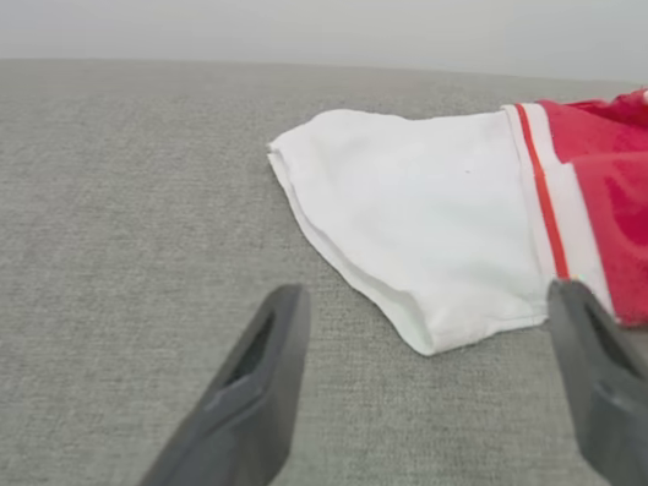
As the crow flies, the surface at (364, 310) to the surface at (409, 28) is 37.4 cm.
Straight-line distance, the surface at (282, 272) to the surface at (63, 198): 10.5 cm.
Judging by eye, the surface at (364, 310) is 20.2 cm from the camera.
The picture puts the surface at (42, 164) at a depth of 29.0 cm.
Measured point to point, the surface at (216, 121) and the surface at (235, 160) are 4.4 cm apart.
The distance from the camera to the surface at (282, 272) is 21.9 cm.
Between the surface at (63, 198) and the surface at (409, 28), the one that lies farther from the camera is the surface at (409, 28).
